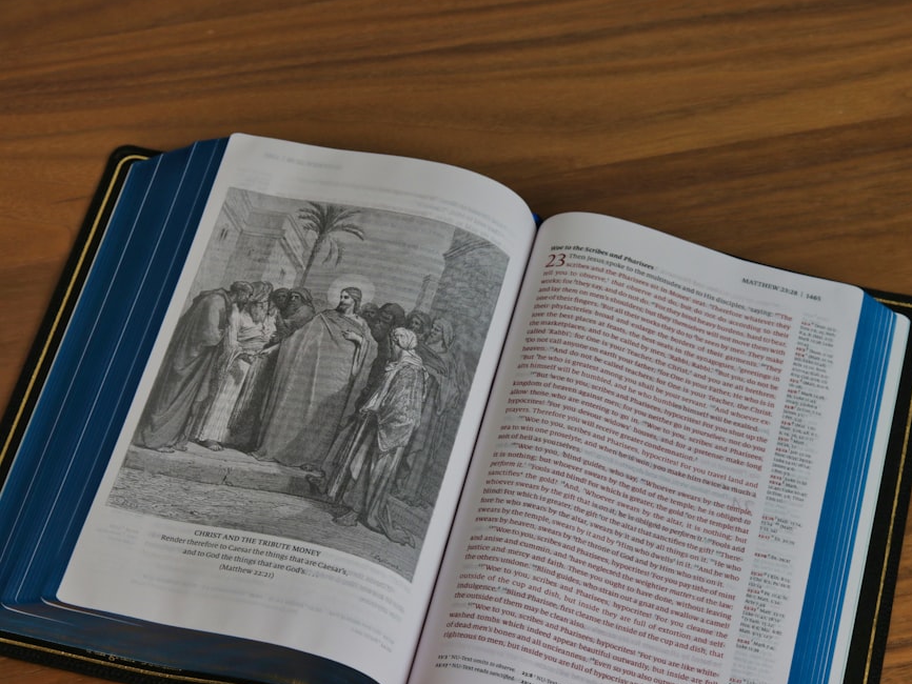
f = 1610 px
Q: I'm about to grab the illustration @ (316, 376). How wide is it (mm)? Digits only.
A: 135
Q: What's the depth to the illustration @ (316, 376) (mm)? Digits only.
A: 689
